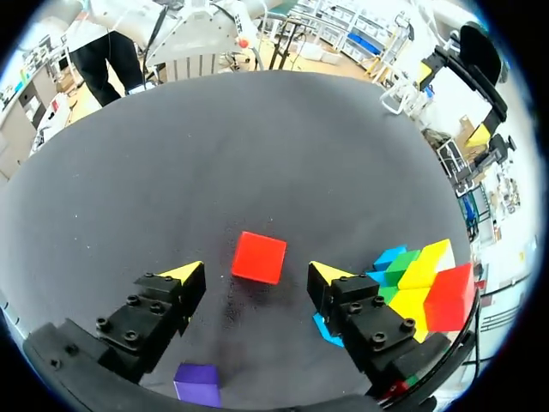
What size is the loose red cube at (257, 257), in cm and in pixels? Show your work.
True span ≈ 3.1 cm
Endpoints: (235, 252), (282, 263)
Span in pixels = √((282 - 235)² + (263 - 252)²) = 48 px
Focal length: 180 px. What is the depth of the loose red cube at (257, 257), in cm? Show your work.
Depth = focal length · true span / span in pixels = 180 · 3.1 / 48 = 11.6 cm
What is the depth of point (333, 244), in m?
0.157
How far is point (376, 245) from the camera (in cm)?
16.9
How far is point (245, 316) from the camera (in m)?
0.117
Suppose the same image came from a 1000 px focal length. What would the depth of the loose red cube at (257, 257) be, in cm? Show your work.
Depth = focal length · true span / span in pixels = 1000 · 3.1 / 48 = 64.6 cm
